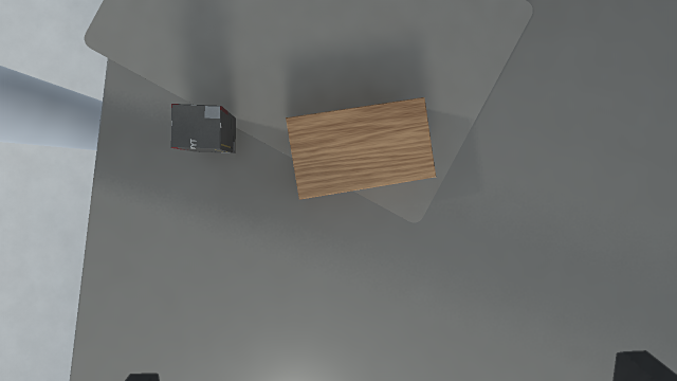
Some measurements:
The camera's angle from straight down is 6°.
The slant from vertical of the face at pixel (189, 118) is 90°.
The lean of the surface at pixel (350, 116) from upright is 90°.
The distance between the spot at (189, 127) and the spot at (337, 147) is 122 mm.
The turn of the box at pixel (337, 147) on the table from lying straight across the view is 9°.
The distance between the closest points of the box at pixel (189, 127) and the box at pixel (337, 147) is 48 mm.
